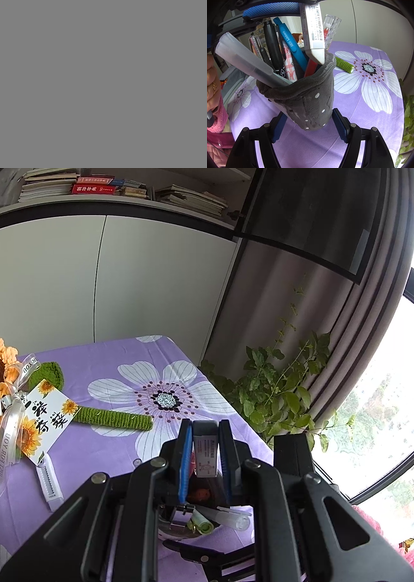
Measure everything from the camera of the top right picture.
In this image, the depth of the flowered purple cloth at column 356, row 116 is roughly 11 cm.
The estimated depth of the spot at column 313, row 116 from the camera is 7 cm.
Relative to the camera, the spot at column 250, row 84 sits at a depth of 26 cm.
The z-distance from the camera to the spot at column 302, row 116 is 7 cm.
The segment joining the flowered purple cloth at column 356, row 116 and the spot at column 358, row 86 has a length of 7 cm.
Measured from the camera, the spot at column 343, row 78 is 17 cm away.
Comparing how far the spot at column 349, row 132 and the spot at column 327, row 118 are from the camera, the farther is the spot at column 327, row 118.
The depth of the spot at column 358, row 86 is 15 cm.
